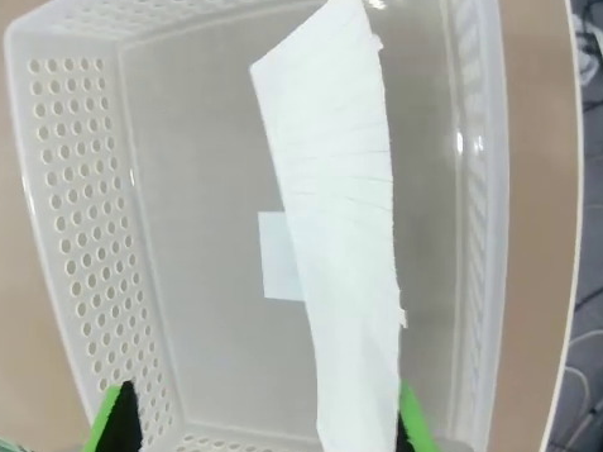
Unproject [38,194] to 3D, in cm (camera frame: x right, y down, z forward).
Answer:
(-12.8, -1.8, 20.0)

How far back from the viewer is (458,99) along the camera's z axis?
0.20m

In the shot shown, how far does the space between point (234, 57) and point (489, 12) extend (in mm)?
142

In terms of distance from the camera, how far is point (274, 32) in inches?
8.64

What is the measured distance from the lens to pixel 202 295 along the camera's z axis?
0.27 meters

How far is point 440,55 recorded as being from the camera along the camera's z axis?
0.20m

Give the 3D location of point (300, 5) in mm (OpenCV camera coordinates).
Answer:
(1, -110, 211)

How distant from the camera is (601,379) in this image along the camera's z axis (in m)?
1.04

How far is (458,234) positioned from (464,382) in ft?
0.27

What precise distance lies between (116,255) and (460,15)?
8.56 inches

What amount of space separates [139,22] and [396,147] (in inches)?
5.74

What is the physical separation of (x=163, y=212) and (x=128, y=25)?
0.11 m

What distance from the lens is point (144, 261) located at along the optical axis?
273 mm

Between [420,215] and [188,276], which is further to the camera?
[188,276]

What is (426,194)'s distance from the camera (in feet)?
0.71

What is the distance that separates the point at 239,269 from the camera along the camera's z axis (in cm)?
25.8

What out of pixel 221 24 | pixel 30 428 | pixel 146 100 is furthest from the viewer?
pixel 30 428

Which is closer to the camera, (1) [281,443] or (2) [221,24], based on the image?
(2) [221,24]

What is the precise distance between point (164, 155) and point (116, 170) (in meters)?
0.03

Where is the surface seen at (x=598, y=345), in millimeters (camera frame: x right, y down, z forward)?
(807, 296, 1026)

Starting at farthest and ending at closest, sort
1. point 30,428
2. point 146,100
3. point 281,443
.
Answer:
point 30,428
point 281,443
point 146,100

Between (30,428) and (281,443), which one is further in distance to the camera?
(30,428)

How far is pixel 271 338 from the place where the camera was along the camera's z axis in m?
0.26
